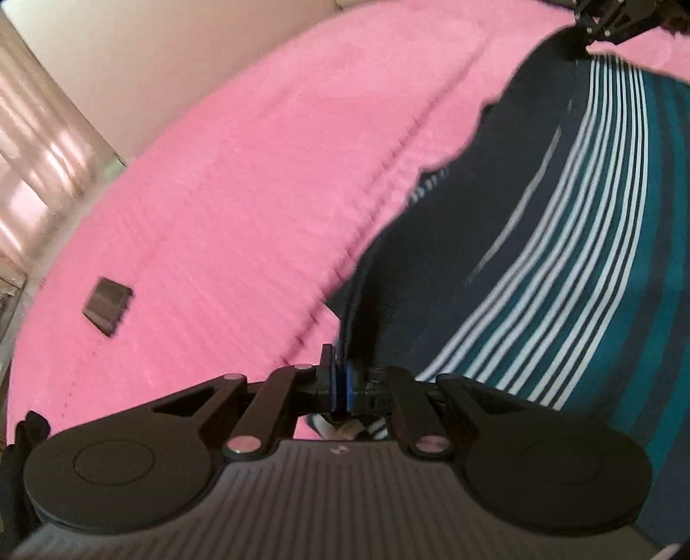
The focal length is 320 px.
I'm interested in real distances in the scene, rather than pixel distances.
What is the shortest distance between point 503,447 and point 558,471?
0.014m

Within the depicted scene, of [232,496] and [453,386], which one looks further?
[453,386]

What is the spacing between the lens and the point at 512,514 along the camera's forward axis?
0.114 ft

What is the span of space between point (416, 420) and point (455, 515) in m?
0.031

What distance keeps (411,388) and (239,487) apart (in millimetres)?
58

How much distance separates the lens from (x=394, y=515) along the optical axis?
0.040 metres

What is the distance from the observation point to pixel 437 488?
45mm

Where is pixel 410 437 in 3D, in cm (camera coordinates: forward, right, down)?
(6.2, 1.6, 3.6)

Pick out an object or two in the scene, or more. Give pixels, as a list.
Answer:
- striped garment (560,241)
- pink bed cover (258,172)

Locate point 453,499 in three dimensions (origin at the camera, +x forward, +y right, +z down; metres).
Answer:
(0.042, 0.020, 0.039)

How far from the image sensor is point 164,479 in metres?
0.043

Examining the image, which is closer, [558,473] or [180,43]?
[558,473]

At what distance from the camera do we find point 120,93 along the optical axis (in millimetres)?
751

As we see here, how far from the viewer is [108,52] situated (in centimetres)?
64.5

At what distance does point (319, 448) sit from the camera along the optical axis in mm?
60

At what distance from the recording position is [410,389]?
8.7cm

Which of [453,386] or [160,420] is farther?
[453,386]
